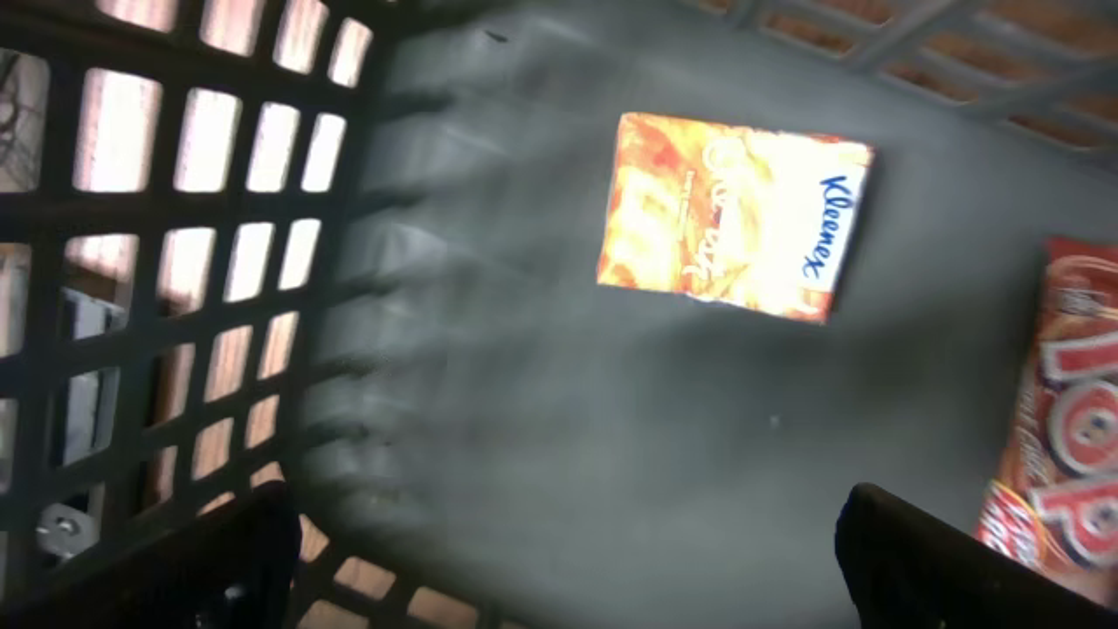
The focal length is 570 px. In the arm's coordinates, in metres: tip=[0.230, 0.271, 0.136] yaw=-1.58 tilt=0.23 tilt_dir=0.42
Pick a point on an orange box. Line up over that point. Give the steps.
Orange box: pixel (736, 198)
Where the gripper would land: (592, 329)
Offset right in the image ≈ 0.042 m
Offset up in the image ≈ 0.049 m
Image right, in the arm's axes = (cos(yaw), sin(yaw)) = (cos(-1.58), sin(-1.58)) = (-0.009, -1.000)
Image up, in the arm's axes = (-sin(yaw), cos(yaw)) = (1.000, -0.009)
Move = offset right × image right + offset up × image up = 0.042 × (-0.009, -1.000) + 0.049 × (1.000, -0.009) = (0.049, -0.042) m
Target = tip + move = (0.230, 0.271) + (0.049, -0.042) = (0.279, 0.229) m
Distance to move = √(0.049² + (-0.042)²) = 0.065 m
Lined up already (within 0.02 m)? 0.065 ≥ 0.02, so no
